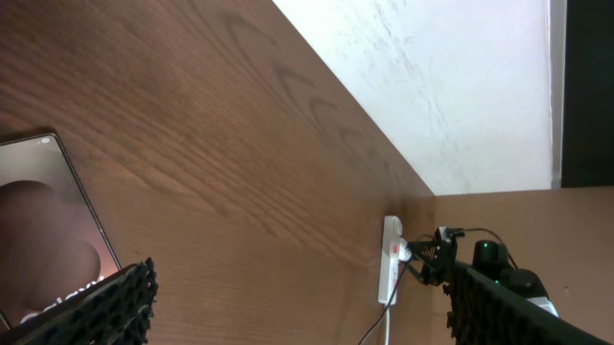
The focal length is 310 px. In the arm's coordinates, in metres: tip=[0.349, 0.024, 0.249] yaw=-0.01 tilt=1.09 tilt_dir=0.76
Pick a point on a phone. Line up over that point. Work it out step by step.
Phone: pixel (59, 258)
Going straight down, the gripper lands at: (43, 253)
Error right in the image ≈ 0.011 m
Error up in the image ≈ -0.005 m
Image right, in the arm's axes = (cos(yaw), sin(yaw)) = (cos(-0.01), sin(-0.01)) = (1.000, -0.010)
Image up, in the arm's axes = (-sin(yaw), cos(yaw)) = (0.010, 1.000)
Move = error right · image right + error up · image up = 0.011 · (1.000, -0.010) + (-0.005) · (0.010, 1.000) = (0.011, -0.005) m
New position = tip + move = (0.349, 0.024) + (0.011, -0.005) = (0.360, 0.019) m
Distance to move = √(0.011² + (-0.005)²) = 0.012 m
Lined up to begin with (within 0.02 m)? 0.012 < 0.02, so yes
